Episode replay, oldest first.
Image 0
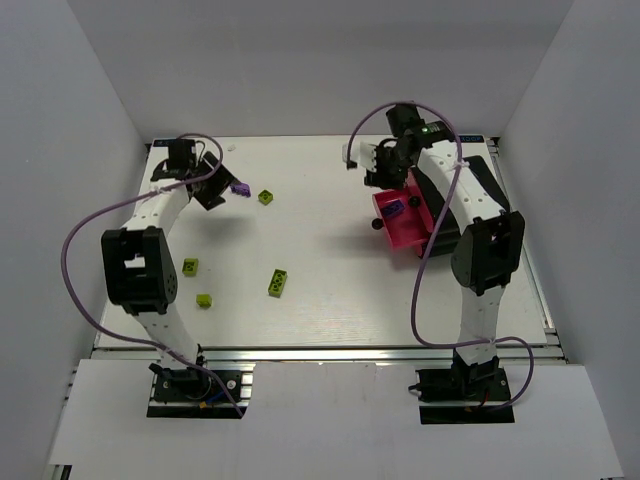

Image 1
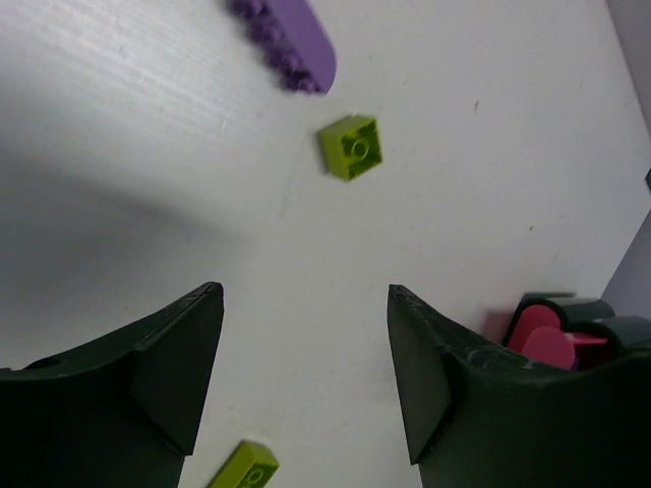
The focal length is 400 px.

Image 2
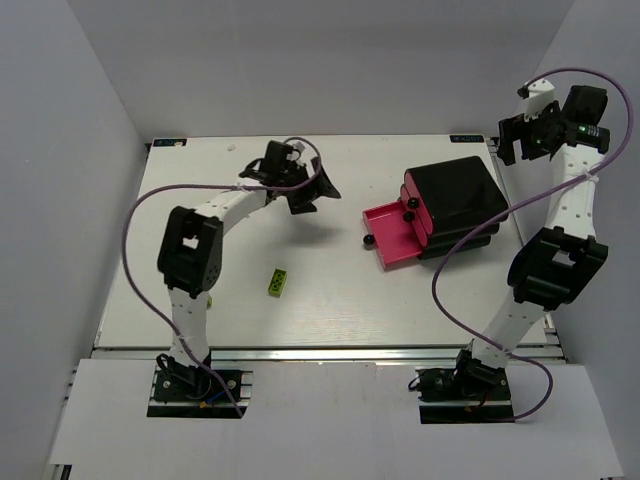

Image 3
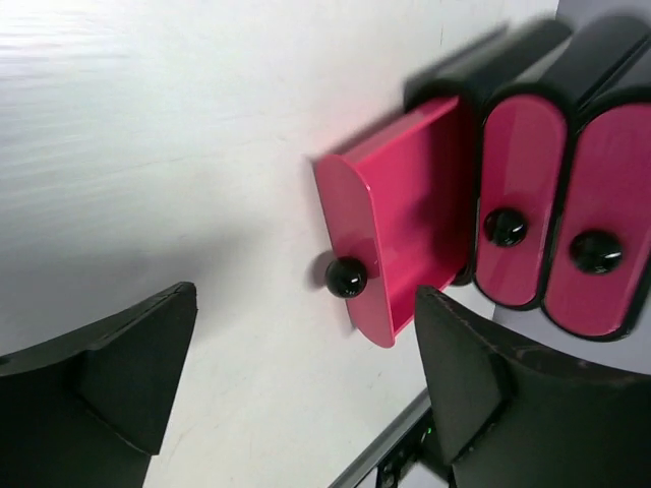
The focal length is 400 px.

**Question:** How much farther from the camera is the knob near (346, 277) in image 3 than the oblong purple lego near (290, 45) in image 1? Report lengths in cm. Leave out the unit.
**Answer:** 7.9

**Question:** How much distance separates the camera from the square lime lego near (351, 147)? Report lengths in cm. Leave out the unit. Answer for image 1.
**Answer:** 25.1

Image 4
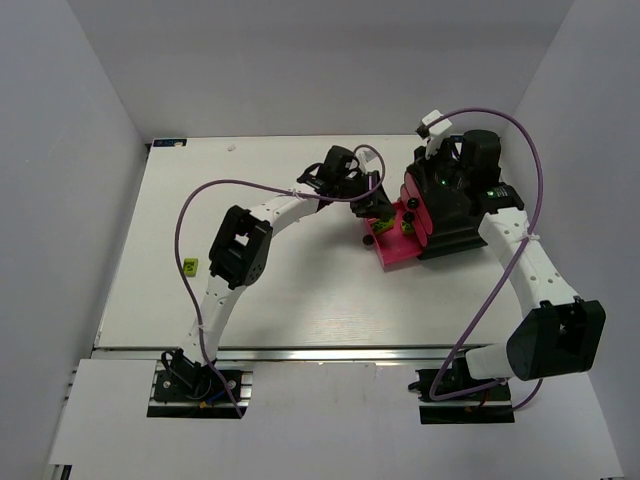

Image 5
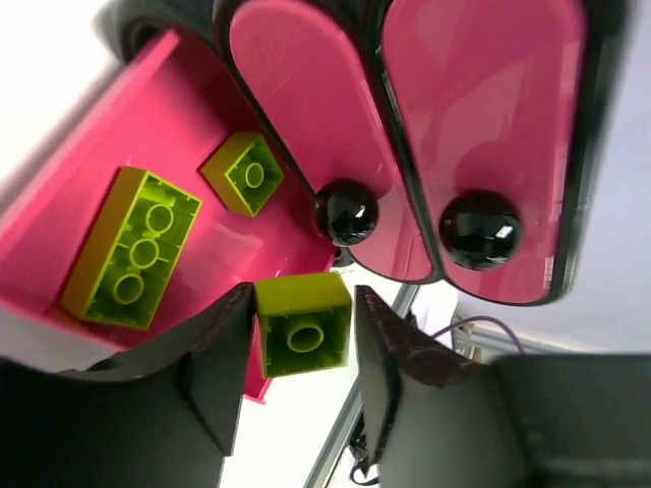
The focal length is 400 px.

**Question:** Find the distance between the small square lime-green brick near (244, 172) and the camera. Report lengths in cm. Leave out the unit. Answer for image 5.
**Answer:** 20.6

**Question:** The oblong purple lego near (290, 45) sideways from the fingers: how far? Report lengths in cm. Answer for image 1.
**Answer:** left: 0.9

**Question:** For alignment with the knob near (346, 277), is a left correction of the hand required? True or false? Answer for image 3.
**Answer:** False

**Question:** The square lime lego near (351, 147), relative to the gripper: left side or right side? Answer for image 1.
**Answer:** right

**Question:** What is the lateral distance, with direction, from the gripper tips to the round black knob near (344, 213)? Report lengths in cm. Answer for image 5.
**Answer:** right: 1.7

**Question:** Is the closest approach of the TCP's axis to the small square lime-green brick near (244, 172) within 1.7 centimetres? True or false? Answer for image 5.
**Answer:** False

